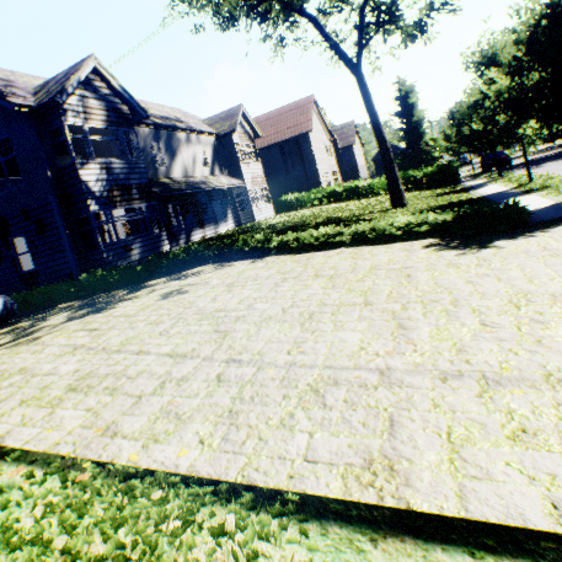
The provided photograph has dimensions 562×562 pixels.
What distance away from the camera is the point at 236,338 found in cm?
621

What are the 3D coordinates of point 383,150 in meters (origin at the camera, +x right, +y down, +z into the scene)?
(5.26, -6.88, 20.49)

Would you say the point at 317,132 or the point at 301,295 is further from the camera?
the point at 317,132

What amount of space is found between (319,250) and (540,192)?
9.35 meters

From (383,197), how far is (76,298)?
2369 centimetres

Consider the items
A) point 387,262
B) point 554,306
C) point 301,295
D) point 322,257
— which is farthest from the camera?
point 322,257

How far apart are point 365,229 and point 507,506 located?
10359 millimetres

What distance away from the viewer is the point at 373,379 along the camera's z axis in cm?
441

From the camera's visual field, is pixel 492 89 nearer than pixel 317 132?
Yes

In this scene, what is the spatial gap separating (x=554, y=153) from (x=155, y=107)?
35.4 m

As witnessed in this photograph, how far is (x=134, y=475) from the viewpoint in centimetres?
357

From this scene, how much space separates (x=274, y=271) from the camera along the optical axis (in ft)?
35.4

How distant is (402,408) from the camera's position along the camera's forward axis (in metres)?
3.83

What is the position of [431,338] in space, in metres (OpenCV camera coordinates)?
(1.82, 0.67, 5.16)

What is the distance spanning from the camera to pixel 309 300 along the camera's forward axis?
24.8 ft

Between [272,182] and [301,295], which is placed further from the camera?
[272,182]

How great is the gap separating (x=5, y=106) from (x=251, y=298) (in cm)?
1237

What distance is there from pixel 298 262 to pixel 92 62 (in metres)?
12.1

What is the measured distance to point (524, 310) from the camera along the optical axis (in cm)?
557

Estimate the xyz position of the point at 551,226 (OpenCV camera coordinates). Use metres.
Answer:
(6.58, -1.40, 10.27)

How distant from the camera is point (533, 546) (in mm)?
2599

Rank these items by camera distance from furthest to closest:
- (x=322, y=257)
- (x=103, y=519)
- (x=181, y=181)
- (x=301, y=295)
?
1. (x=181, y=181)
2. (x=322, y=257)
3. (x=301, y=295)
4. (x=103, y=519)

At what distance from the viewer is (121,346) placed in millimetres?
6730
